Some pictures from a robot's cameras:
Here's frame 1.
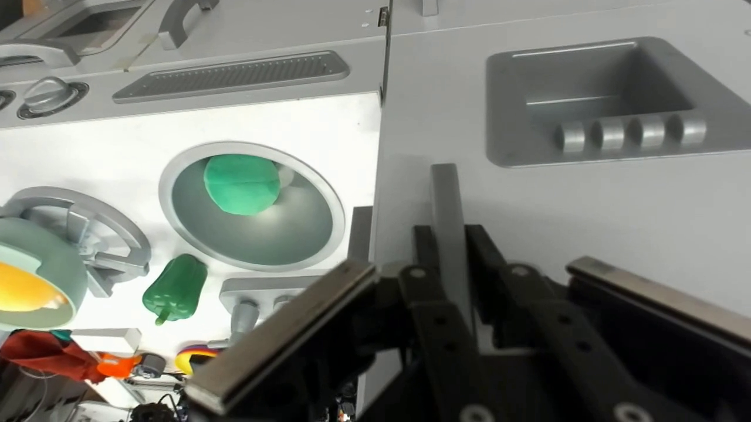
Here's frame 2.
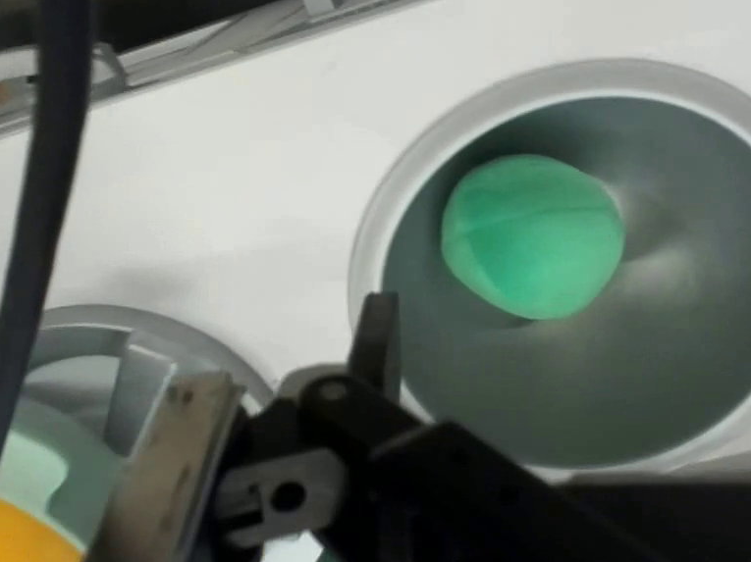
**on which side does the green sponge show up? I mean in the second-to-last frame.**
left

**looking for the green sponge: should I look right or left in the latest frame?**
right

